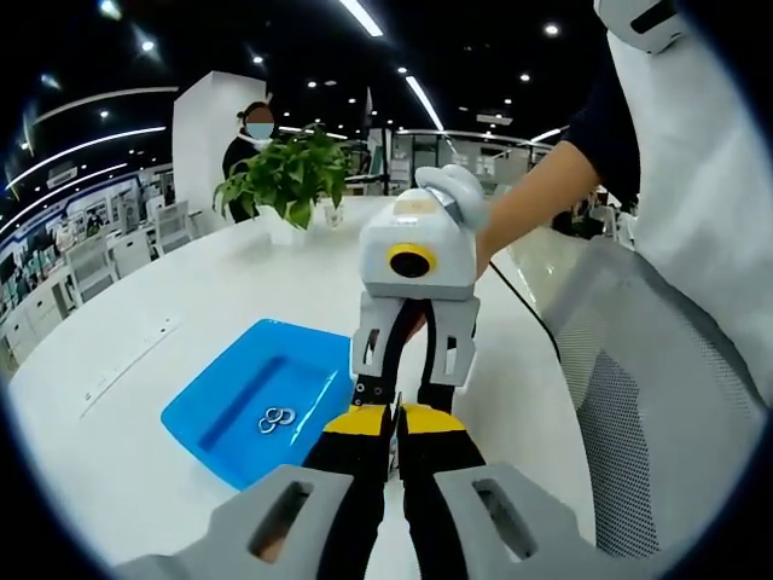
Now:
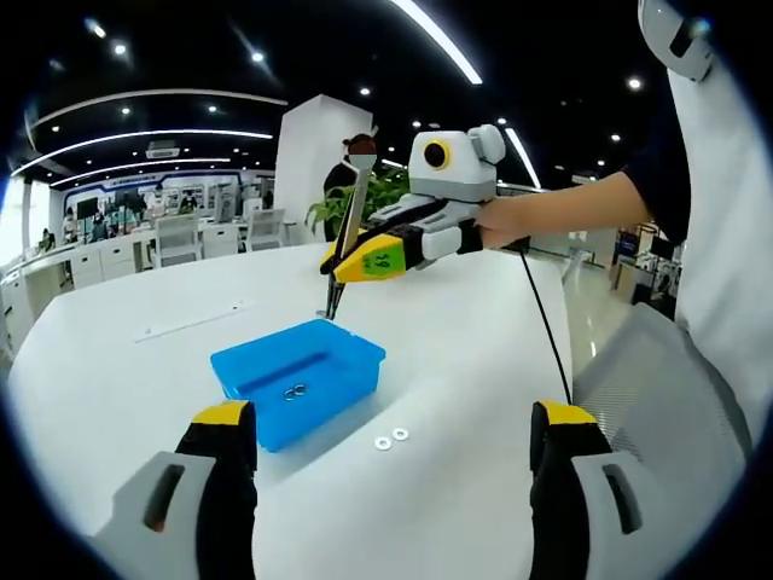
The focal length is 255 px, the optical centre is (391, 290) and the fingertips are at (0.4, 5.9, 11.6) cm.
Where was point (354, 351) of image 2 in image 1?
[314, 348]
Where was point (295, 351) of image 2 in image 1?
[248, 367]
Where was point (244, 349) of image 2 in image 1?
[195, 388]
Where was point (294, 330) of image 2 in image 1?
[239, 343]
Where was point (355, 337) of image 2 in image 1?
[309, 330]
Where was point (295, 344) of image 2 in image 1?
[246, 360]
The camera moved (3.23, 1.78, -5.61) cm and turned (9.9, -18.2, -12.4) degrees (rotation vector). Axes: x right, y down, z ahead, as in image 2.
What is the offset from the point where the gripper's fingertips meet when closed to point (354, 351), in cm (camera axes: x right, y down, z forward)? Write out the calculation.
In image 1: (314, 348)
Lens distortion: small
Without the rotation = (314, 348) rotated by (-9.9, 18.2, 12.4) degrees = (380, 383)
Disparity in y = 383 - 351 = 32 px
Pixels from centre = 383 - 290 = 93 px
Depth = (focal length × move down - pixels from centre × move ahead) / disparity = (255 × 1.78 - 93 × (-5.61)) / 32 = (453.9 - (-521.73)) / 32 = 975.63 / 32 = 30.5 cm
Right of the camera ≈ -4.6 cm
Down from the camera ≈ 7.4 cm
Offset = (right, down, depth) - fingertips = (-4.6, 7.4, 30.5) - (0.4, 5.9, 11.6) = (-5.0, 1.5, 18.9) cm
Would closing now pinch that exact spot? no
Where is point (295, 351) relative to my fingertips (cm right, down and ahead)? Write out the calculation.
In image 1: (248, 367)
Lens distortion: large, but it has little effect on this depth
Without the rotation = (248, 367) rotated by (-9.9, 18.2, 12.4) degrees = (320, 382)
Disparity in y = 382 - 351 = 31 px
Pixels from centre = 382 - 290 = 92 px
Depth = (focal length × move down - pixels from centre × move ahead) / disparity = (255 × 1.78 - 92 × (-5.61)) / 31 = (453.9 - (-516.12)) / 31 = 970.02 / 31 = 31.3 cm
Right of the camera ≈ -12.7 cm
Down from the camera ≈ 7.9 cm
Offset = (right, down, depth) - fingertips = (-12.7, 7.9, 31.3) - (0.4, 5.9, 11.6) = (-13.1, 2.0, 19.7) cm
Would closing now pinch that exact spot? no
